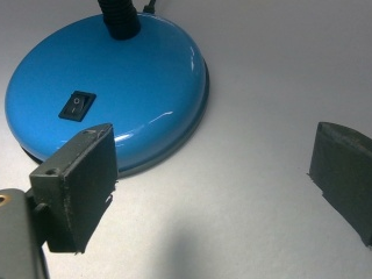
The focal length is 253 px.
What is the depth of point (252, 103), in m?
0.179
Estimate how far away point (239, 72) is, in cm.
19.5
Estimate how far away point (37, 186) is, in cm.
6.5
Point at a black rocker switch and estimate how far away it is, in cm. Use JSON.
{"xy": [77, 106], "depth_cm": 15.2}
